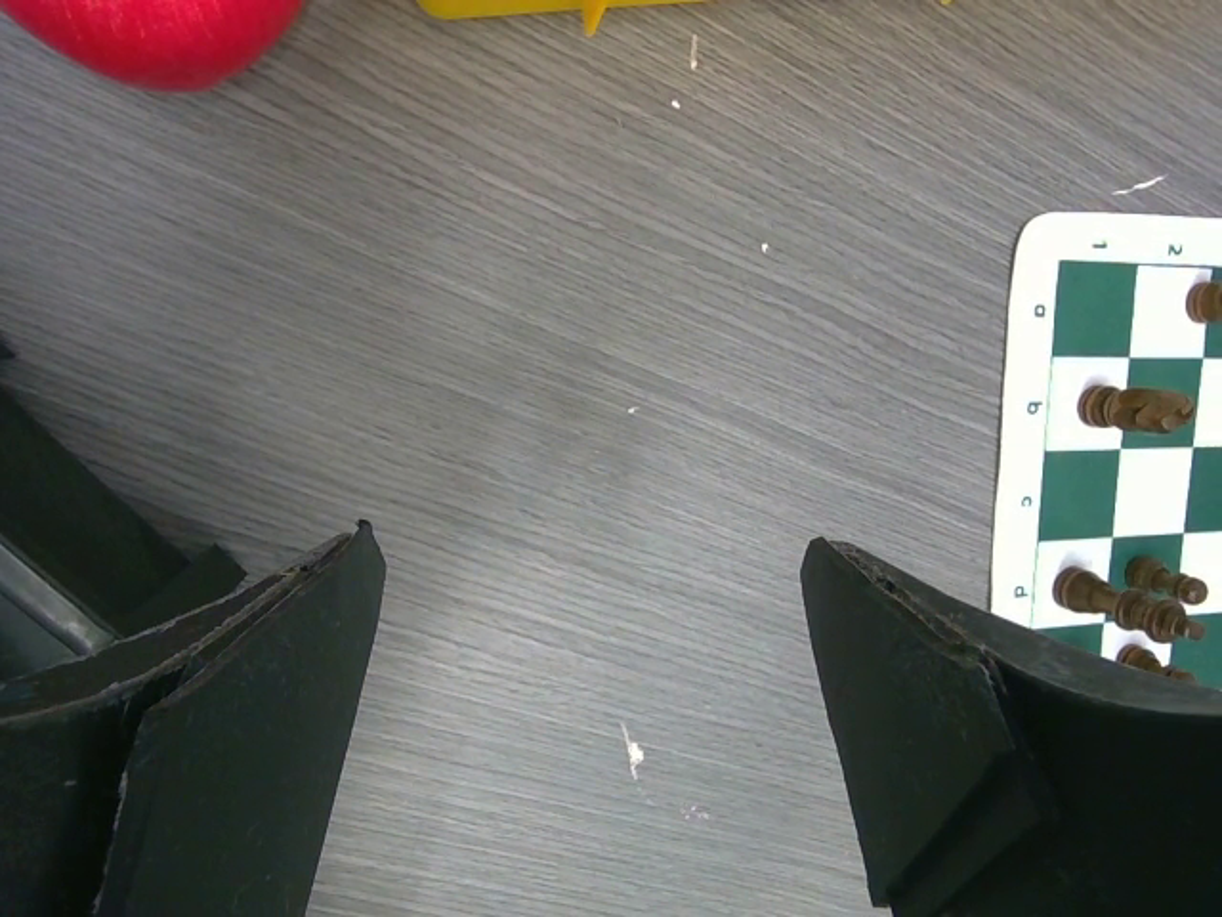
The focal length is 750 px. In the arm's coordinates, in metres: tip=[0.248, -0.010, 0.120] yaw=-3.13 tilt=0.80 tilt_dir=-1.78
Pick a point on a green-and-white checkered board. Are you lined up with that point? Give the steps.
Green-and-white checkered board: pixel (1089, 497)
Going straight down, the gripper lands at: (529, 485)
Offset right in the image ≈ 0.227 m
Offset up in the image ≈ -0.012 m
Image right, in the arm's axes = (cos(yaw), sin(yaw)) = (cos(-3.13), sin(-3.13)) = (-1.000, -0.012)
Image up, in the arm's axes = (-sin(yaw), cos(yaw)) = (0.012, -1.000)
Move = offset right · image right + offset up · image up = 0.227 · (-1.000, -0.012) + (-0.012) · (0.012, -1.000) = (-0.227, 0.009) m
Target = tip + move = (0.248, -0.010) + (-0.227, 0.009) = (0.021, -0.001) m
Length of the move = √((-0.227)² + 0.009²) = 0.227 m
Lined up (within 0.02 m)? 0.227 ≥ 0.02, so no
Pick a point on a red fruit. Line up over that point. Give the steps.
Red fruit: pixel (167, 46)
Going straight down, the gripper lands at: (529, 485)
Offset right in the image ≈ -0.089 m
Offset up in the image ≈ 0.112 m
Image right, in the arm's axes = (cos(yaw), sin(yaw)) = (cos(-3.13), sin(-3.13)) = (-1.000, -0.012)
Image up, in the arm's axes = (-sin(yaw), cos(yaw)) = (0.012, -1.000)
Move = offset right · image right + offset up · image up = -0.089 · (-1.000, -0.012) + 0.112 · (0.012, -1.000) = (0.090, -0.111) m
Target = tip + move = (0.248, -0.010) + (0.090, -0.111) = (0.338, -0.121) m
Length of the move = √(0.090² + (-0.111)²) = 0.143 m
Lined up already (within 0.02 m)? 0.143 ≥ 0.02, so no
